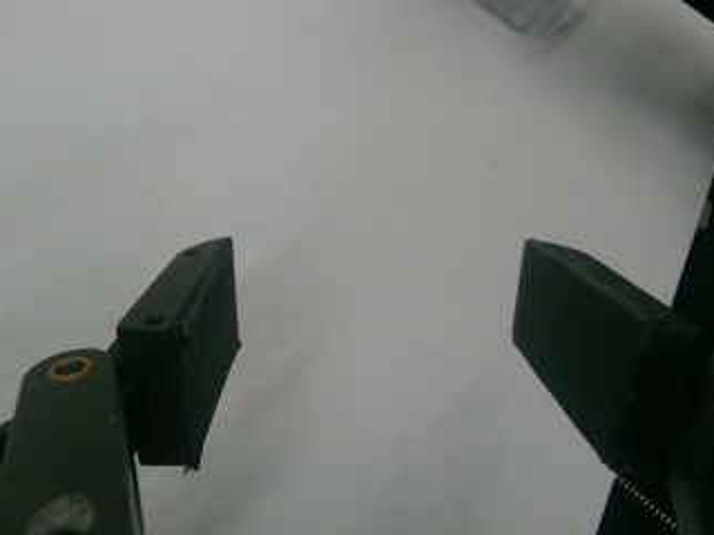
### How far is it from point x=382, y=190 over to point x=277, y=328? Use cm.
8.5 centimeters

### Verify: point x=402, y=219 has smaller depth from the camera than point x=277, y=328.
no

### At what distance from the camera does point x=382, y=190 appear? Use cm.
22.2 centimeters

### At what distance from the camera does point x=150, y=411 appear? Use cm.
7.1 centimeters

